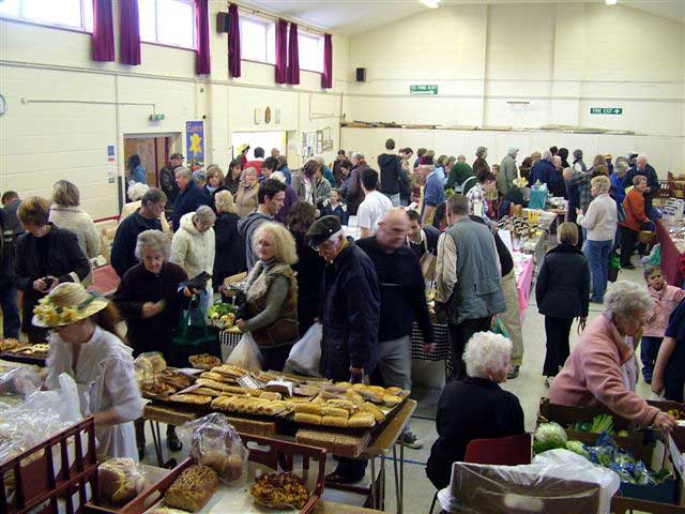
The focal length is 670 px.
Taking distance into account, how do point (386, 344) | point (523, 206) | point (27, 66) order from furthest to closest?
1. point (523, 206)
2. point (27, 66)
3. point (386, 344)

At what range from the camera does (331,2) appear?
14492 mm

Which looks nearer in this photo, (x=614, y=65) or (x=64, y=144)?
(x=64, y=144)

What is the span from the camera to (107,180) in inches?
361

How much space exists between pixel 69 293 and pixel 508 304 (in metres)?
3.73

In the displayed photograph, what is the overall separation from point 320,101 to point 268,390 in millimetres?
14336

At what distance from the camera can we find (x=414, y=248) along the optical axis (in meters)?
5.43

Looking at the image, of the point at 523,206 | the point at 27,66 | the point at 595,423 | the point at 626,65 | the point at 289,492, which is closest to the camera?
the point at 289,492

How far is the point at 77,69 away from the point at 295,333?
19.8ft

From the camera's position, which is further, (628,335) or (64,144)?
(64,144)

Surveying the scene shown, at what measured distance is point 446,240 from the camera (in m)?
4.74

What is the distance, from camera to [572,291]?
17.3ft

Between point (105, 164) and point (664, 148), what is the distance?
524 inches

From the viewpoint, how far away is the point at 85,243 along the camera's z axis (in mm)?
5523

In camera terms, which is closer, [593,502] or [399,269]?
[593,502]

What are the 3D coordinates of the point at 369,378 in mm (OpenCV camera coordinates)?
(168, 747, 4133)

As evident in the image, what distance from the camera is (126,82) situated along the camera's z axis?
373 inches

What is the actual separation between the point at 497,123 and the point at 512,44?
201 centimetres

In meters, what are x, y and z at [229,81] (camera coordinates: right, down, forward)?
(-2.08, -3.22, 12.38)

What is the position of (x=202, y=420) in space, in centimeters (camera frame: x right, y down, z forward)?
(-56, 65, 269)

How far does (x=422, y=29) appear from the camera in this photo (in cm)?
1762

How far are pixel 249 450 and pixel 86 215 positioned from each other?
356 centimetres

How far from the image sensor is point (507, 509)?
2.38 metres
